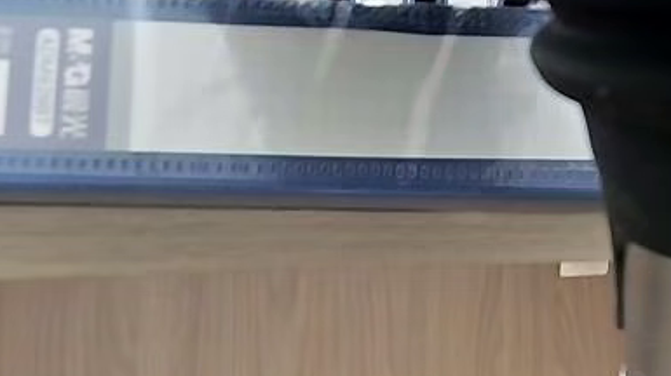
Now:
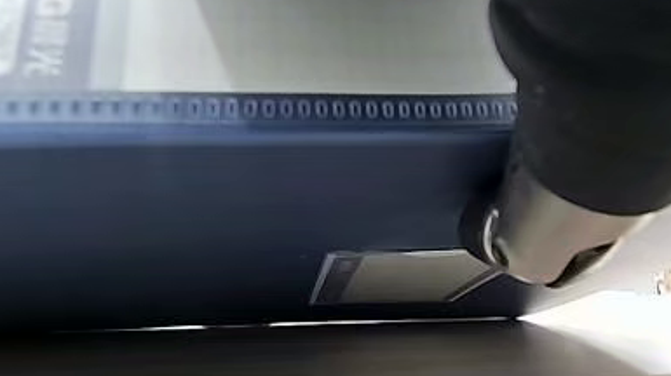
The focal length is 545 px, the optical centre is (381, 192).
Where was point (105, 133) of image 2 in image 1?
moved
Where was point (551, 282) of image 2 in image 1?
on the gripper
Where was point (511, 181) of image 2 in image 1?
on the gripper
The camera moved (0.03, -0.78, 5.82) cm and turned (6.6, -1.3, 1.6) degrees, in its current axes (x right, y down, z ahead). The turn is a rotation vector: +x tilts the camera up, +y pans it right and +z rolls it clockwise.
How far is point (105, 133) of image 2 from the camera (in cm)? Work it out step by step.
Same point in image 1: it moved, so can't triangulate
Depth ≈ 8.8 cm
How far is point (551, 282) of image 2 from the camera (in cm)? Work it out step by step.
Same point in image 1: it moves with the camera, so can't triangulate
Depth ≈ 12.2 cm
